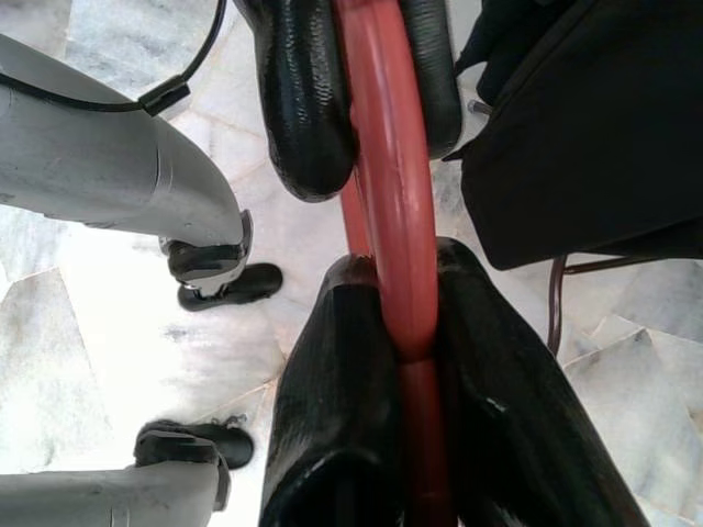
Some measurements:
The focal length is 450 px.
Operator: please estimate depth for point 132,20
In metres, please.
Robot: About 0.876 metres.
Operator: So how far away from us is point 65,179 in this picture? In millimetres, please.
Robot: Roughly 255 millimetres.
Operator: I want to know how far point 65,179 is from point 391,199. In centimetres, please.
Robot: approx 25.9 centimetres
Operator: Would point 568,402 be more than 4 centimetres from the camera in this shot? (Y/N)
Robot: Y.
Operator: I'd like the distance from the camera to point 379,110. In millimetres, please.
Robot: About 61 millimetres from the camera.
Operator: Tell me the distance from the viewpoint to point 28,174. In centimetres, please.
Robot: 23.8 centimetres or so.
